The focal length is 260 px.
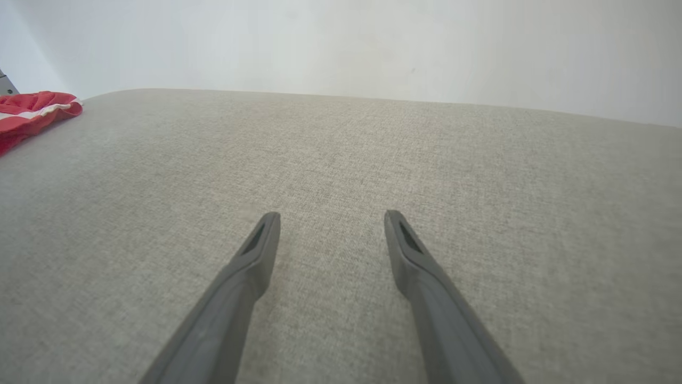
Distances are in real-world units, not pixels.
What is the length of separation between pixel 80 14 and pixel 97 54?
0.093 m

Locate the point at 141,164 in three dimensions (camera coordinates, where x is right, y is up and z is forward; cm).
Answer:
(-13.6, 3.2, 17.4)

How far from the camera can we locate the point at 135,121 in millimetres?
250

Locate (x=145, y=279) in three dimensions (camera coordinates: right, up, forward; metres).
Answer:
(-0.080, -0.028, 0.105)

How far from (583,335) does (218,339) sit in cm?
10.3

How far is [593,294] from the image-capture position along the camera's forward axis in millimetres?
84

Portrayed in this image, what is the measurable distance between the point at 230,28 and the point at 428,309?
0.585 metres

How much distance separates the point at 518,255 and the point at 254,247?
97 millimetres

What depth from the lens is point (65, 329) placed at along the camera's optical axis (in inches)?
3.65

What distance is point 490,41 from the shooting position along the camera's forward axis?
33.8 centimetres

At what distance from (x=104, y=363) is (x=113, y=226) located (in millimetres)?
74

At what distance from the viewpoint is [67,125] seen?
0.894 ft

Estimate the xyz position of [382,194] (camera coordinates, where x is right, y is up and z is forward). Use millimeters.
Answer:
(21, 8, 129)

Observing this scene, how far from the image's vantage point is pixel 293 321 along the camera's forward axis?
0.087 m

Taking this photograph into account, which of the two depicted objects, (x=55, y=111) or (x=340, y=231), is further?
(x=55, y=111)

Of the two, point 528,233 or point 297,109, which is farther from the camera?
point 297,109

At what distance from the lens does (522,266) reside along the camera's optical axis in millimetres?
93

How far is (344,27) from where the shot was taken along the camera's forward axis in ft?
1.304

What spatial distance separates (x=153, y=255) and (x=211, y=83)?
0.576 m

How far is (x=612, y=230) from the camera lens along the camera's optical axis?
0.335 feet

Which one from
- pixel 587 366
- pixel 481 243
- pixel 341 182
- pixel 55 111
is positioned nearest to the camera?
pixel 587 366

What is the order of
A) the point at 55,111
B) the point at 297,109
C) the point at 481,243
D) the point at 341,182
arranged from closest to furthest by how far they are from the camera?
the point at 481,243
the point at 341,182
the point at 297,109
the point at 55,111
